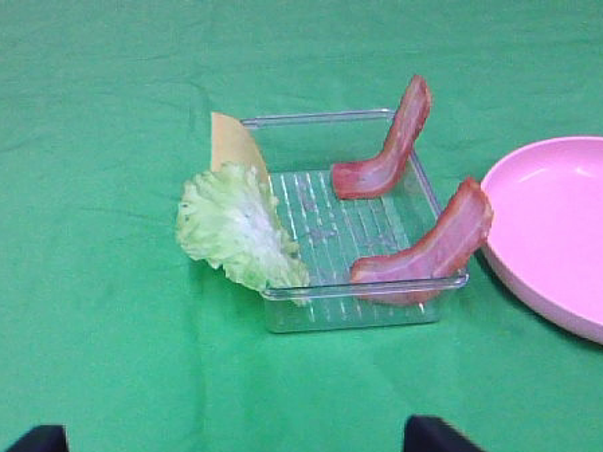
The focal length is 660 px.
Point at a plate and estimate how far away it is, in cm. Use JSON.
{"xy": [575, 240], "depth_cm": 50.1}
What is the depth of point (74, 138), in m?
0.60
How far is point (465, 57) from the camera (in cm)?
68.9
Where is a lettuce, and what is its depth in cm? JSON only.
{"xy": [228, 227], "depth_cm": 43.6}
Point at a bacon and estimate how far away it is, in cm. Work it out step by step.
Pixel: (357, 180)
Endpoints: (343, 198), (432, 99)
Size in pixels = sqrt((432 - 343)^2 + (198 - 99)^2) = 133 px
Actual size ≈ 10.1 cm
Depth = focal length * actual size / size in pixels = 660 * 10.1 / 133 = 50.1 cm
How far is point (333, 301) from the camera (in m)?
0.44
